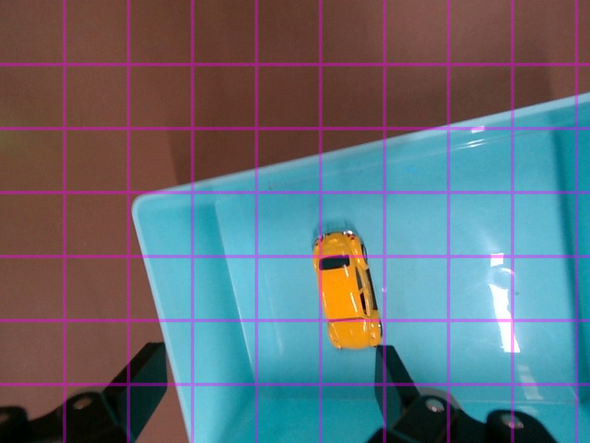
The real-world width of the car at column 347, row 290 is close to 5 cm.
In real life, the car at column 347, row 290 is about 10 cm long.
